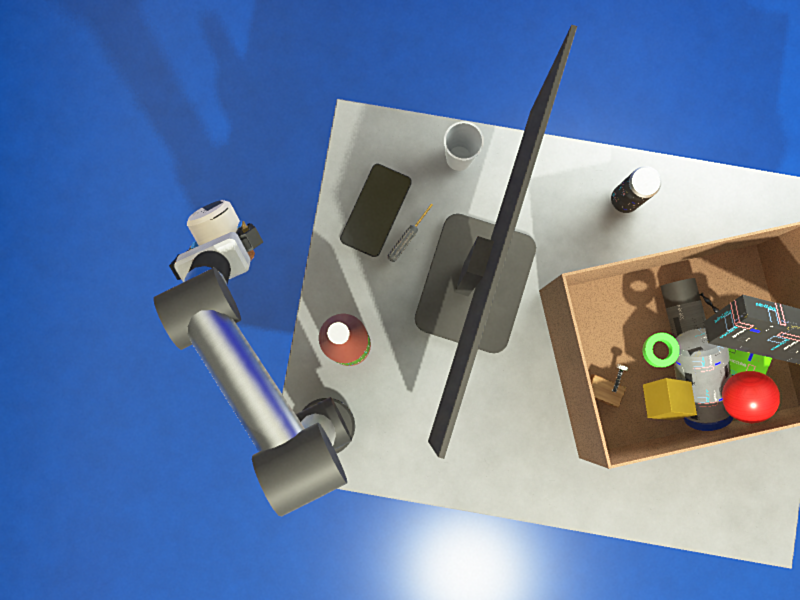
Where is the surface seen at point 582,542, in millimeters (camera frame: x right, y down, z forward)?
(450, 598, 2200)

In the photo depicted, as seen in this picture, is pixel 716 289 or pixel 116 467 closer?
pixel 716 289

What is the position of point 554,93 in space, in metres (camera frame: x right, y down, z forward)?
(0.194, -0.259, 1.121)

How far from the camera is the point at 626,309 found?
157.2cm

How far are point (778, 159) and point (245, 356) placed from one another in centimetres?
176.4

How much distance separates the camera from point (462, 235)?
157.7cm

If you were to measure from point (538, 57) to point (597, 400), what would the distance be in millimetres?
1118

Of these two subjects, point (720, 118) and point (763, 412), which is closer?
point (763, 412)

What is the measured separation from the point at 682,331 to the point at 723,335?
19.5cm

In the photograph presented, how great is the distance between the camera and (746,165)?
2300mm

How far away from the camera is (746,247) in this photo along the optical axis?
5.198ft

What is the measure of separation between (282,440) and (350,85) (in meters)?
1.516

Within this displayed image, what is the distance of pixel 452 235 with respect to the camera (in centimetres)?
157.7

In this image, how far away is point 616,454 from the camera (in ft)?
4.752

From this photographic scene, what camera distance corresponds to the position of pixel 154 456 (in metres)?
2.217

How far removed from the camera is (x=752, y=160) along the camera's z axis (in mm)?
2301

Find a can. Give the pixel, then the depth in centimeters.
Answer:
(636, 189), 146.1 centimeters

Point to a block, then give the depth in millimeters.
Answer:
[606,390], 1526 millimeters

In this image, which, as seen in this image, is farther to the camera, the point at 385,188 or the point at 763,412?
the point at 385,188
